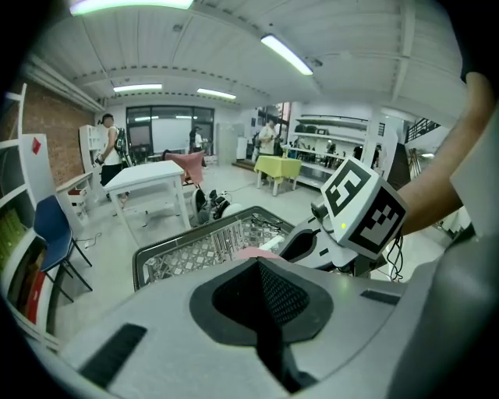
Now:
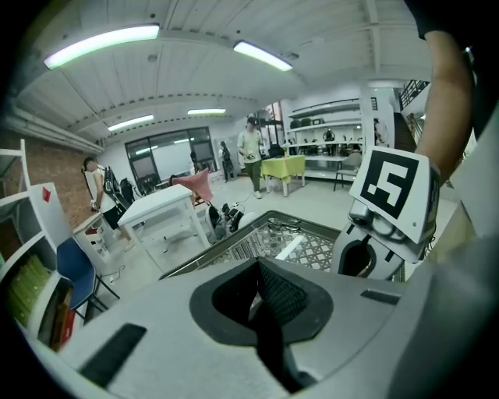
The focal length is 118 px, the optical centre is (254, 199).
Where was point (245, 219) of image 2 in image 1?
[231, 209]
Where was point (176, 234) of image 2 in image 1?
[158, 211]
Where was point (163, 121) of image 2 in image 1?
[170, 93]
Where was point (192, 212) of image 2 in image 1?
[180, 191]
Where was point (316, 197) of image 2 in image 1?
[302, 203]
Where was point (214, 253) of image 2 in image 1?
[194, 236]
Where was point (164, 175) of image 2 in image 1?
[158, 148]
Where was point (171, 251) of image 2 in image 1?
[151, 226]
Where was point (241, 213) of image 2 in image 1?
[227, 203]
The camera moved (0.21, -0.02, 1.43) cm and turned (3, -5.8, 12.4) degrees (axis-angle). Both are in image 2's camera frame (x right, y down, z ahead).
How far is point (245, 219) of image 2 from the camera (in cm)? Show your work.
In image 1: (231, 209)
Lens distortion: small
Corrected for the turn = (231, 209) rotated by (-3, 5.8, -12.4) degrees = (246, 218)
Disparity in x = 246 − 245 = 1 px, too small to triangulate
Depth ≈ 110.4 cm
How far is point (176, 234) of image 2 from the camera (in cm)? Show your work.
In image 1: (158, 211)
Lens distortion: too large to triangulate
Depth ≈ 172.2 cm
